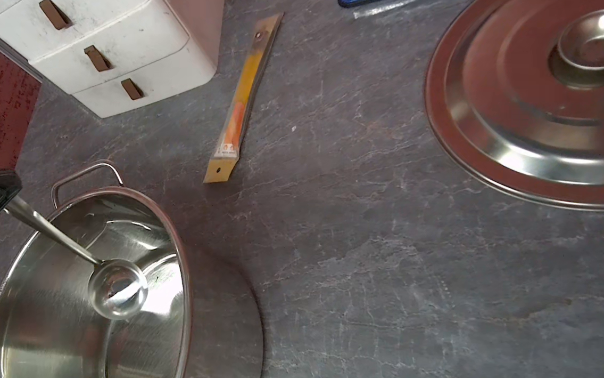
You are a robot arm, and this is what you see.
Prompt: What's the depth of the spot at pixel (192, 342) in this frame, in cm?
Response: 24 cm or so.

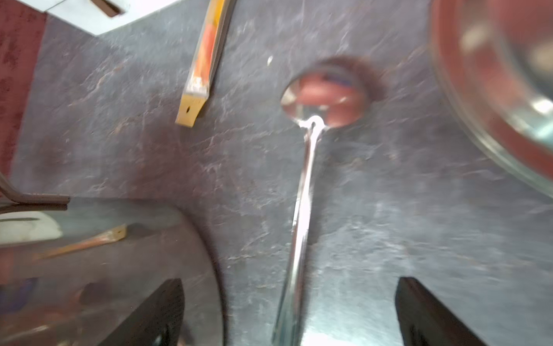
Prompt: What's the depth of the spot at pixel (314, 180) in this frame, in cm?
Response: 23 cm or so.

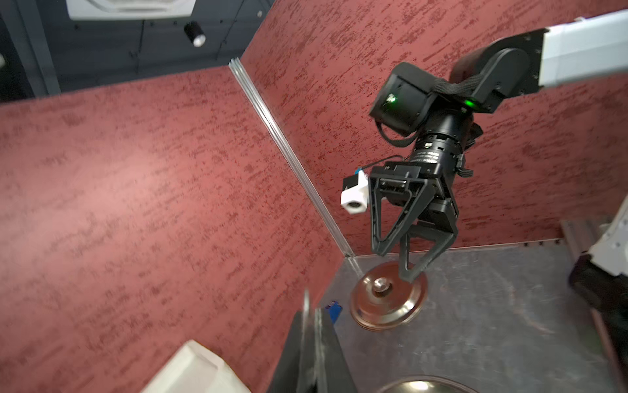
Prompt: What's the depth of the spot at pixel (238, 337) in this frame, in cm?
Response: 68 cm or so.

